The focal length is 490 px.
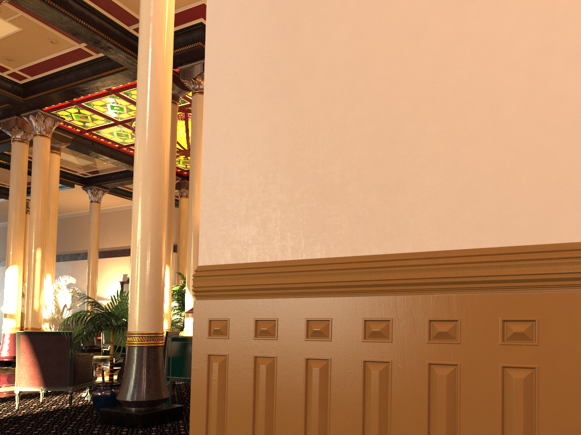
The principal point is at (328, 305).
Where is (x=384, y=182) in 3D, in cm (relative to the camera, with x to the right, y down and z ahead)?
(26, -60, 239)

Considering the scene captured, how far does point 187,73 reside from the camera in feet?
30.3

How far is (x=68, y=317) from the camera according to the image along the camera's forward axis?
542 centimetres

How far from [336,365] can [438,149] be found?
3.68 ft

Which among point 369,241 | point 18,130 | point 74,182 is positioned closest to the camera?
point 369,241

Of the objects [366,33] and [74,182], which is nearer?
[366,33]

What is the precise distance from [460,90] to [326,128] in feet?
2.25

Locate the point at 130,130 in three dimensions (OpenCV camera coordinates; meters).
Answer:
(-5.37, -4.67, 13.17)

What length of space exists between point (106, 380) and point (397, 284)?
786cm

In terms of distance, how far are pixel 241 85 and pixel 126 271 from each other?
68.0ft

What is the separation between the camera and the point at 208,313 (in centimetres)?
281

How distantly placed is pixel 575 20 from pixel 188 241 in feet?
26.4

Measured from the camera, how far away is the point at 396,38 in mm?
2397

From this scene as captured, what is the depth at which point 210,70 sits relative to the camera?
9.56ft

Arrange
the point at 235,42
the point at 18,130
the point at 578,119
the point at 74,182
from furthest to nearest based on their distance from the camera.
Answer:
the point at 74,182, the point at 18,130, the point at 235,42, the point at 578,119

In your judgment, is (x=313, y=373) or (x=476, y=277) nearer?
(x=476, y=277)

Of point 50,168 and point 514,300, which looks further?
point 50,168

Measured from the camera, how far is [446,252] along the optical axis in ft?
7.31

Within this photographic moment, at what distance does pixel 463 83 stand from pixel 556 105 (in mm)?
426

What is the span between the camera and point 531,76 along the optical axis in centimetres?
211

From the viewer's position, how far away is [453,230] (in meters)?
2.23

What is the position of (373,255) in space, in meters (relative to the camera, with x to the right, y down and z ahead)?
(0.21, -0.24, 2.39)

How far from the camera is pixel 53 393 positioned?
7.10m
